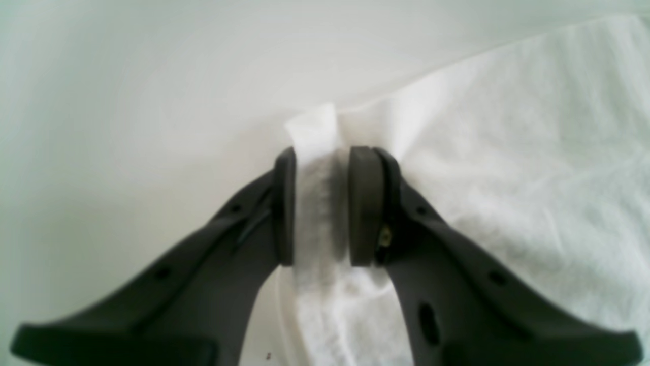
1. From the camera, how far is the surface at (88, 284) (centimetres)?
12.5 cm
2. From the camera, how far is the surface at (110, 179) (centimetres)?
12.9 cm
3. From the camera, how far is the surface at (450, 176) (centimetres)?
13.0 cm
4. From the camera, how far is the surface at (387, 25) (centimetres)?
13.5 cm
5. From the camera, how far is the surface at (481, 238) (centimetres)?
12.4 cm
